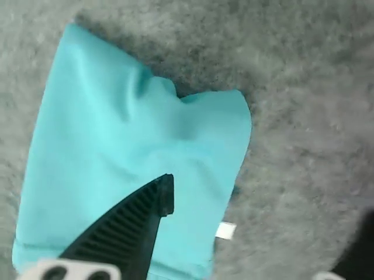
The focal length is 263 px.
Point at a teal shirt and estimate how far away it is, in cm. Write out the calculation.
Pixel: (128, 146)
Opposite edges: (31, 144), (230, 197)
Span in pixels = sqrt((230 - 31)^2 + (197 - 144)^2) = 206 px
True span ≈ 14.2 cm
Depth = focal length * true span / span in pixels = 263 * 14.2 / 206 = 18.1 cm
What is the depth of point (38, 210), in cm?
19.0
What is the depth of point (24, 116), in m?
0.19
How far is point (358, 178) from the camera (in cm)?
19.0
